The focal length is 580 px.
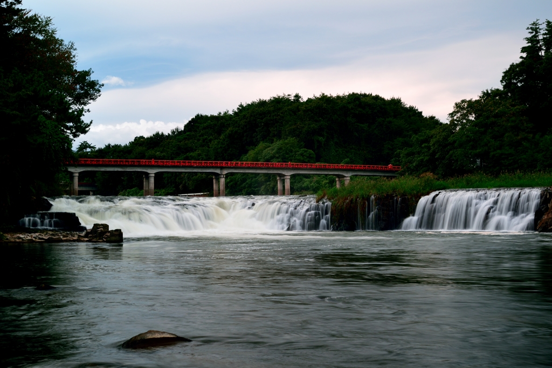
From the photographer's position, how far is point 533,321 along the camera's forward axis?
802 centimetres

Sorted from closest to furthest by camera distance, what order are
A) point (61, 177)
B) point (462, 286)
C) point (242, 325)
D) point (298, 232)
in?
point (242, 325) < point (462, 286) < point (298, 232) < point (61, 177)

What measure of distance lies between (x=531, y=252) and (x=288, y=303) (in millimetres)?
12779

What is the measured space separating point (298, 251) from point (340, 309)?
12.1 m

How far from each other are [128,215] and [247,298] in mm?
32938

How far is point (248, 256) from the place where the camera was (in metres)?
19.4

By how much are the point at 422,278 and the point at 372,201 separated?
29.0 m

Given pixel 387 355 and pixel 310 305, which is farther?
pixel 310 305

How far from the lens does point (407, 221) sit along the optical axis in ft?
131

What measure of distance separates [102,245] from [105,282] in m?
12.6

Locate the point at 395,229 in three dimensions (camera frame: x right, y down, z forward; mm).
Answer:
(8169, 3121, 39844)

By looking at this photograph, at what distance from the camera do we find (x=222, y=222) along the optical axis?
47.7m

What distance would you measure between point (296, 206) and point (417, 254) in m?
26.9

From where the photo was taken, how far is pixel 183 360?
6137mm

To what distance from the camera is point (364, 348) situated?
6.63m

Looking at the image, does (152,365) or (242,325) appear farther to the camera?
(242,325)

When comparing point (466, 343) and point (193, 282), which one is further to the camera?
point (193, 282)

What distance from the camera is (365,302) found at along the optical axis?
9695mm

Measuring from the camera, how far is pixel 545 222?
31859 millimetres

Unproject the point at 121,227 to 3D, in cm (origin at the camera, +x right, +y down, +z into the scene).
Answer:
(-1020, 288, 3862)

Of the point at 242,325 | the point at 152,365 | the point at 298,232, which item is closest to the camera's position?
the point at 152,365

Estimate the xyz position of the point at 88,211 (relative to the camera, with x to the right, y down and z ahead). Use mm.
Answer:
(-13498, 1975, 42031)

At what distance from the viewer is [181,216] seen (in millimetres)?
44438
